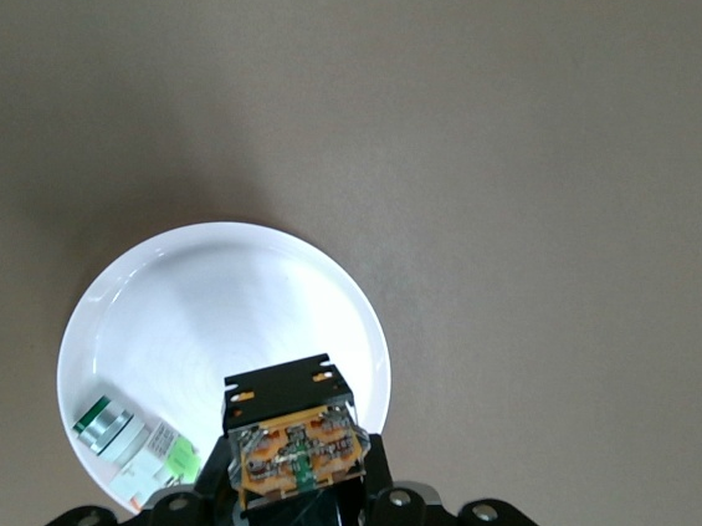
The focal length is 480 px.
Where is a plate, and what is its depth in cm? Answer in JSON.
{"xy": [210, 301], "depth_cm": 27.6}
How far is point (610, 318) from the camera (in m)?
0.30
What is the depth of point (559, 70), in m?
0.28
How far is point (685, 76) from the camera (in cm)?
28.6
